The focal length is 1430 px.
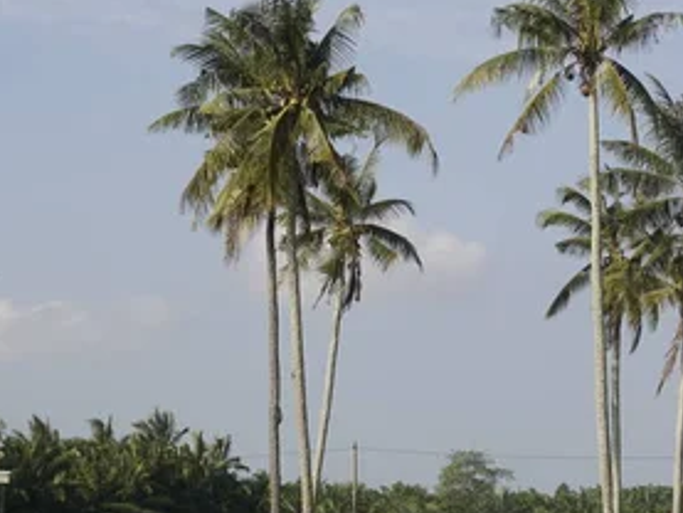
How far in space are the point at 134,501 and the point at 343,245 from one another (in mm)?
31531

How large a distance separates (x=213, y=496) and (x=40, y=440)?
33.6ft

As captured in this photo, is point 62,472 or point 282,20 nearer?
point 282,20

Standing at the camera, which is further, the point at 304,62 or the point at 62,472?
the point at 62,472

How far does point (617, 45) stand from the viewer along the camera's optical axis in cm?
3524

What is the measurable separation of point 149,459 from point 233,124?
39275mm

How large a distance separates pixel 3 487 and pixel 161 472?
1057 centimetres

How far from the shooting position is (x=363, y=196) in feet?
141

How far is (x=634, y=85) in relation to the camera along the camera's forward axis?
35.2 meters

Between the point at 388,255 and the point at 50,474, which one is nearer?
the point at 388,255

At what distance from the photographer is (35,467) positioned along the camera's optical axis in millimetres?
67409

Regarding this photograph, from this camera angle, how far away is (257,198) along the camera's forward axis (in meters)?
34.8

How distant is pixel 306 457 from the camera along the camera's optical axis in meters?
36.1

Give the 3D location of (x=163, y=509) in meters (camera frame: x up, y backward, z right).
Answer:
(-12.55, -70.99, -8.81)

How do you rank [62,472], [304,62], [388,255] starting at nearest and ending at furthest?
[304,62]
[388,255]
[62,472]

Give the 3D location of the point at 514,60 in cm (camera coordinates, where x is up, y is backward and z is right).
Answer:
(483, -3508, 425)

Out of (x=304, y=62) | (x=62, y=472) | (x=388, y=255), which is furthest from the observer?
(x=62, y=472)

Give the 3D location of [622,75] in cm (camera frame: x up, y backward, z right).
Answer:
(446, -3498, 692)

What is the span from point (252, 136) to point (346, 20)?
364 centimetres

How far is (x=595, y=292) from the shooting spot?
114 feet

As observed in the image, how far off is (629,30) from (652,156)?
14.9 ft

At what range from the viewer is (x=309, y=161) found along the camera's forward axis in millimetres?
35651

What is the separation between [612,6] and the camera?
35.1 metres
